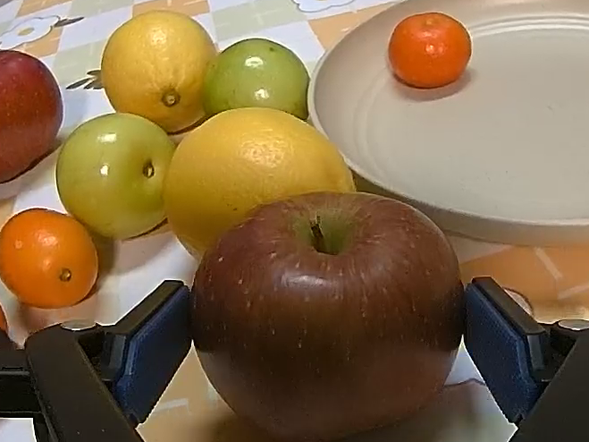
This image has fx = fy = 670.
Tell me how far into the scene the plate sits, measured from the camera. around 8.9 inches
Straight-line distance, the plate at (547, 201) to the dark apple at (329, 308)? around 5.2 inches
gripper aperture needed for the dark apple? around 2.2 inches
